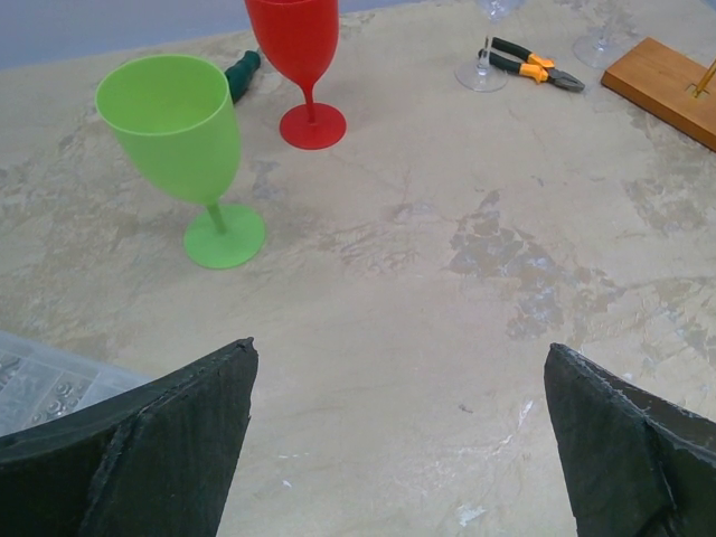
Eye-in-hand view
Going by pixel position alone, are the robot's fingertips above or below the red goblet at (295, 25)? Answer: below
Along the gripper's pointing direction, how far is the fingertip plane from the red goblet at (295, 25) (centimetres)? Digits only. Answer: 34.4
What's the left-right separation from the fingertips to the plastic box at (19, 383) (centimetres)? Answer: left: 27.7
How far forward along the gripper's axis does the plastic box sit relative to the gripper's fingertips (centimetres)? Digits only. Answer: 8.4
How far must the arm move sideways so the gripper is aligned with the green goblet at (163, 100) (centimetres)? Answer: left: 18.8
